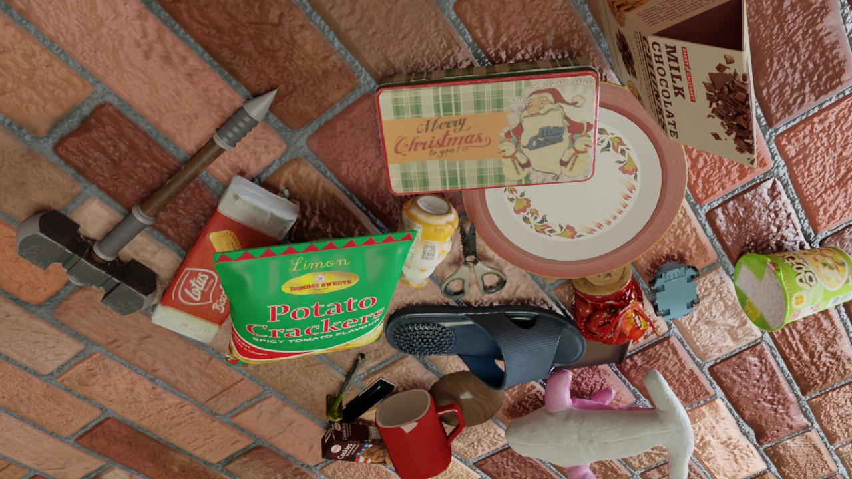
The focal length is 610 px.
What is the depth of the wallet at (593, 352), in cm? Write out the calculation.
Edges: (557, 367), (624, 359)
Physical size ≈ 9.2 cm
Apparent size = √((624 − 557)² + (367 − 359)²) = 67 px
Depth = focal length × physical size ÷ apparent size = 610 × 9.2 ÷ 67 = 83.8 cm
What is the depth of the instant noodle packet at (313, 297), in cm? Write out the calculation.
Edges: (213, 260), (415, 236)
Physical size ≈ 22.7 cm
Apparent size = √((415 − 213)² + (260 − 236)²) = 203 px
Depth = focal length × physical size ÷ apparent size = 610 × 22.7 ÷ 203 = 68.2 cm
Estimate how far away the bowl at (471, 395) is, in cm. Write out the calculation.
Edges: (429, 392), (504, 392)
Physical size ≈ 11.0 cm
Apparent size = 504 − 429 = 75 px
Depth = focal length × physical size ÷ apparent size = 610 × 11.0 ÷ 75 = 89.5 cm
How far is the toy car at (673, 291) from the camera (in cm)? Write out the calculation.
Edges: (673, 261), (673, 319)
Physical size ≈ 7.3 cm
Apparent size = 319 − 261 = 58 px
Depth = focal length × physical size ÷ apparent size = 610 × 7.3 ÷ 58 = 76.8 cm
